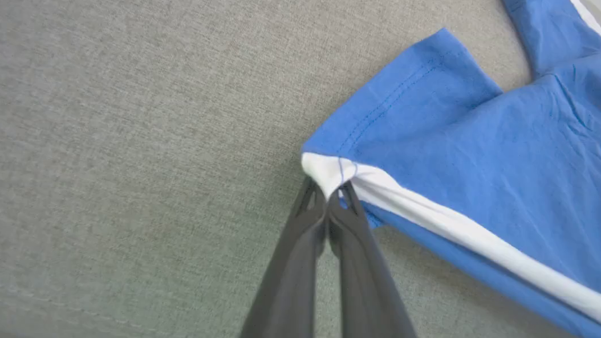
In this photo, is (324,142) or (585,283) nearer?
(324,142)

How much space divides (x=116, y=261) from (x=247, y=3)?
5.54 inches

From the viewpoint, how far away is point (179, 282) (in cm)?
12.7

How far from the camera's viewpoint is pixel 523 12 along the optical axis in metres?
0.211

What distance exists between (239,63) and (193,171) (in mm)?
59

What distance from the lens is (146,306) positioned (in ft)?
0.403

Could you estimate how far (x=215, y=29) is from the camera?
0.142 meters

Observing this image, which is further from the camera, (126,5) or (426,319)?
(426,319)

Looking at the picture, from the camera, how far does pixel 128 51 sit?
12.9 cm

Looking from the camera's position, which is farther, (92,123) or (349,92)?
(349,92)

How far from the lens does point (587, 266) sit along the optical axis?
0.178 m

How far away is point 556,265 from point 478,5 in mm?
192

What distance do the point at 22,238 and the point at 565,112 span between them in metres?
0.336

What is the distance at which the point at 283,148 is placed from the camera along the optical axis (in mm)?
141

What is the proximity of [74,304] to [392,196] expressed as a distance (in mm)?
141

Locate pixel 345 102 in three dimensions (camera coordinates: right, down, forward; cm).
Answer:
(2.4, -3.5, 14.6)

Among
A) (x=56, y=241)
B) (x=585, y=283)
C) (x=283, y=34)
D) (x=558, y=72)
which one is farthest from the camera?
(x=558, y=72)

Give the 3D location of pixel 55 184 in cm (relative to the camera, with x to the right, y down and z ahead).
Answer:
(-10.1, 0.7, 11.8)

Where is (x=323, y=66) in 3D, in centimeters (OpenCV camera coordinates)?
(1.3, -5.7, 15.3)

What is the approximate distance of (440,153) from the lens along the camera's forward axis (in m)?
0.155

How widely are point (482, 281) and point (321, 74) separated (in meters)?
0.146

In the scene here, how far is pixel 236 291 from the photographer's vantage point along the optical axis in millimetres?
132

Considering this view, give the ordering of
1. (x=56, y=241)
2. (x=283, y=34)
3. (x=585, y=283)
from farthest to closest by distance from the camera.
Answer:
1. (x=585, y=283)
2. (x=283, y=34)
3. (x=56, y=241)
